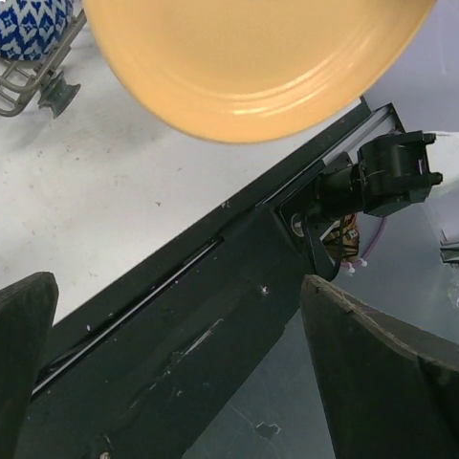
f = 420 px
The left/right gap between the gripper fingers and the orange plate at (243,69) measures three centimetres to the right.
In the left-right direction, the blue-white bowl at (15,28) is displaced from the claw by fourteen centimetres to the left.
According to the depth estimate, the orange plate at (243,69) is twenty-four centimetres from the camera.
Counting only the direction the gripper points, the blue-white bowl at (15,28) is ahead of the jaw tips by twenty-five centimetres.
